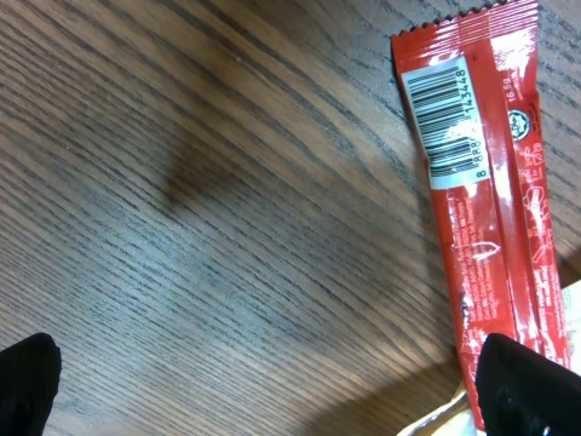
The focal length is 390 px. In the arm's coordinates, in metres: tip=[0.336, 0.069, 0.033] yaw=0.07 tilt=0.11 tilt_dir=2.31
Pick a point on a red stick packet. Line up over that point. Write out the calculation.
Red stick packet: at (467, 58)
Going straight down, the gripper lands at: (268, 274)
Error right in the image ~ 0.051 m
Error up in the image ~ 0.069 m
Image right, in the arm's axes = (cos(yaw), sin(yaw)) = (cos(0.07), sin(0.07)) = (0.998, 0.070)
Image up, in the arm's axes = (-sin(yaw), cos(yaw)) = (-0.070, 0.998)
Move = error right * image right + error up * image up = 0.051 * (0.998, 0.070) + 0.069 * (-0.070, 0.998) = (0.046, 0.072) m
Target = tip + move = (0.336, 0.069) + (0.046, 0.072) = (0.382, 0.141) m
Length of the move = sqrt(0.046**2 + 0.072**2) = 0.085 m
Lined up already (within 0.02 m)? 0.085 >= 0.02, so no
